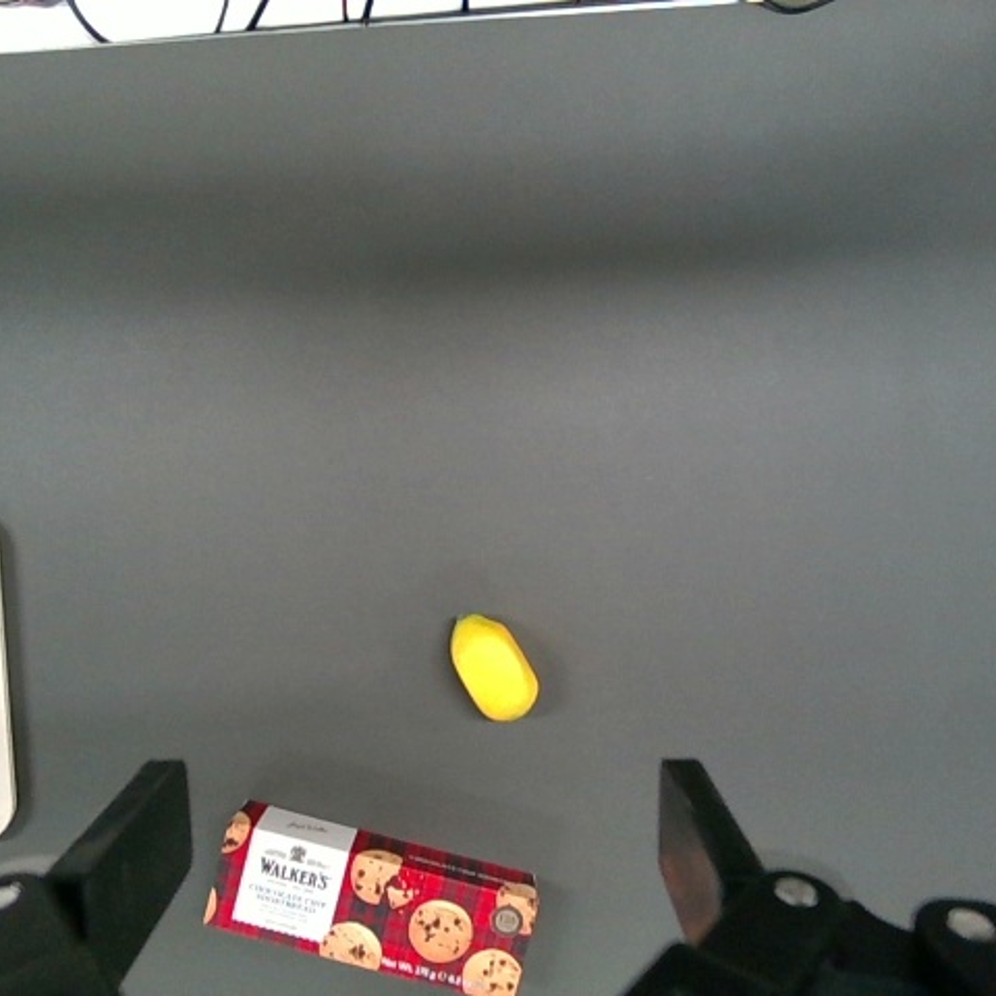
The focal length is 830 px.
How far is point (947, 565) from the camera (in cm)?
59.3
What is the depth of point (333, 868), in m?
0.564
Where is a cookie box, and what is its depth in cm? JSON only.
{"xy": [343, 893], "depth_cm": 56.2}
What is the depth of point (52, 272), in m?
0.616
